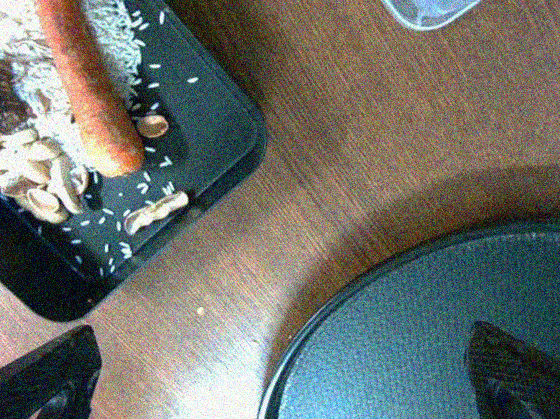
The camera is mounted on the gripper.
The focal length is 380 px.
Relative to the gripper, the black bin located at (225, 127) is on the left.
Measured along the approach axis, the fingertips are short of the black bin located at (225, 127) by 16.6 cm.
